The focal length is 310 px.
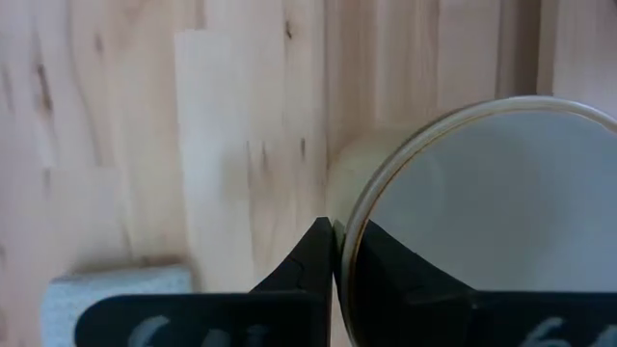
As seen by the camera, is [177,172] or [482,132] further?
[177,172]

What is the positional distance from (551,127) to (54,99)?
0.259 m

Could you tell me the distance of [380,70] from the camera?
0.210 m

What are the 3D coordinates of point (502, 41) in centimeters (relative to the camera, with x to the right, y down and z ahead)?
(13.2, -9.3, 21.4)

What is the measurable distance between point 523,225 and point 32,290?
0.958ft

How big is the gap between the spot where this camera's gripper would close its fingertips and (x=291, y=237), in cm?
11.6

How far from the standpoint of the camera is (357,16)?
0.667 feet

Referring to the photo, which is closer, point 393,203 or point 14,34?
point 393,203

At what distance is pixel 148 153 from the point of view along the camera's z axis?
20.4 centimetres

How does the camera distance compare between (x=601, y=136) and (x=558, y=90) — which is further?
(x=558, y=90)

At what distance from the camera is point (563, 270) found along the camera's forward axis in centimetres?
12.2

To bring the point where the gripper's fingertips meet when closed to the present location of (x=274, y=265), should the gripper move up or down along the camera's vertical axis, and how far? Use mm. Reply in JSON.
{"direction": "down", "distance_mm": 44}

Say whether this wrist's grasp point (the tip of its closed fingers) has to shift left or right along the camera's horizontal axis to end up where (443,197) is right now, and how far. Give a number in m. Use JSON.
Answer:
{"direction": "right", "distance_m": 0.042}

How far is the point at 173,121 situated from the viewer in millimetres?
202

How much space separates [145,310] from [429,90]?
8.61 inches

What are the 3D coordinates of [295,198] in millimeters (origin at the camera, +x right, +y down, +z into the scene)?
(-11, 15, 217)

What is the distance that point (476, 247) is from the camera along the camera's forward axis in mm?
127

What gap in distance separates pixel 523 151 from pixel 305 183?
0.438ft

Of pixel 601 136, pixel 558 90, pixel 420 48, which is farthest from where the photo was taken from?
pixel 420 48

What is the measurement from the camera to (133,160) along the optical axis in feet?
0.668

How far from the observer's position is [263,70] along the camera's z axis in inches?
8.00

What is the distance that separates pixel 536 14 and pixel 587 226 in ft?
0.557

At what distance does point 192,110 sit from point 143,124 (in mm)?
33

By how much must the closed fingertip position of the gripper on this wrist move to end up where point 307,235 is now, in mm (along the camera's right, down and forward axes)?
(-11, -2, -20)

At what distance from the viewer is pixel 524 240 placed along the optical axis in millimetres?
124

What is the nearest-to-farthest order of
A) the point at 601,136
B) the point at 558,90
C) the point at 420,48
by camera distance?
the point at 601,136 → the point at 558,90 → the point at 420,48

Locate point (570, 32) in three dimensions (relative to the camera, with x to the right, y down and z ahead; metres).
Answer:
(0.145, -0.081, 0.173)
